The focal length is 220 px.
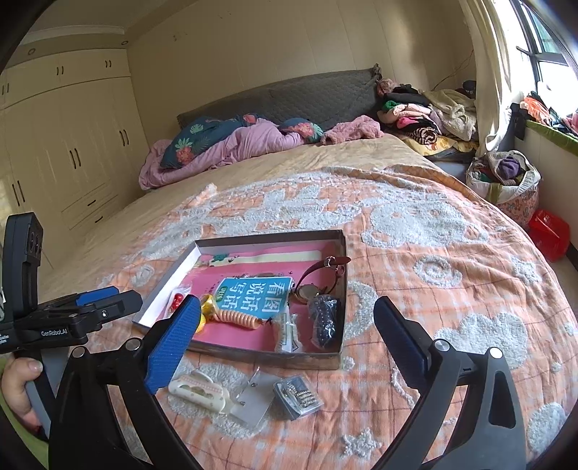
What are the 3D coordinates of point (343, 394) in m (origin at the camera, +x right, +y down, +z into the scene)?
(0.056, 0.157, 0.176)

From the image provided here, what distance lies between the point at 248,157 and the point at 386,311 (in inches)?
60.72

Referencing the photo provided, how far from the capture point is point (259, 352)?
0.202m

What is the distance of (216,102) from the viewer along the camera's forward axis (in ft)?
6.313

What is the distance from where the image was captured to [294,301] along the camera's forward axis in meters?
0.298

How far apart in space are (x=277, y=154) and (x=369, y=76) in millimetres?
1242

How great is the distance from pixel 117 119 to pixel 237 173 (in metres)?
2.194

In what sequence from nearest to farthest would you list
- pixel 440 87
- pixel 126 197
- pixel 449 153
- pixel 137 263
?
pixel 137 263 → pixel 449 153 → pixel 440 87 → pixel 126 197

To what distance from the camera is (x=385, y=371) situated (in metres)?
0.181

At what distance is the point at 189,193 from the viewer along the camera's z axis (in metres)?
1.035

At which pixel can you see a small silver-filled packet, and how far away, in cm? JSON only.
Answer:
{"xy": [298, 396], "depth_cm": 17.0}

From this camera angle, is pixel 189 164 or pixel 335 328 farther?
pixel 189 164

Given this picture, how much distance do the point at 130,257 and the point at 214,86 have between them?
222.2 centimetres

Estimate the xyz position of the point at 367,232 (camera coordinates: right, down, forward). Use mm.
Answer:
(153, -9, 405)

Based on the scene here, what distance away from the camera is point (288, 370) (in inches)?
8.50

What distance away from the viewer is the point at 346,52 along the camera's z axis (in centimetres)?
153.4

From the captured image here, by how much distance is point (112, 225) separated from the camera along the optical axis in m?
0.993

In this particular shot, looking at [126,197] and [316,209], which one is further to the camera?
[126,197]
